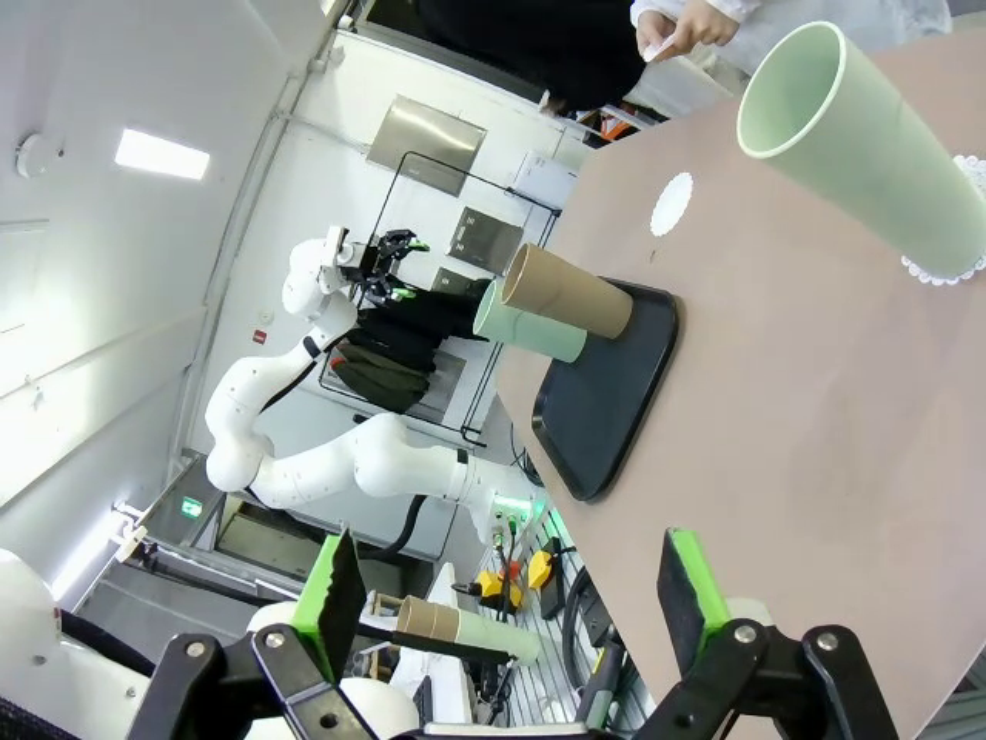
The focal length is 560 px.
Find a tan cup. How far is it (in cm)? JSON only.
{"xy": [546, 285], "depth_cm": 65.5}
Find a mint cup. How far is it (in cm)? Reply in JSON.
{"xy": [823, 116], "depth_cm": 19.7}
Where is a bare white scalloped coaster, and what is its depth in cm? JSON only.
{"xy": [672, 204], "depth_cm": 69.1}
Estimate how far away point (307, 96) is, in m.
4.021
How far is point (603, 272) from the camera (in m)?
0.859
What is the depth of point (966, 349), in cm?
23.8
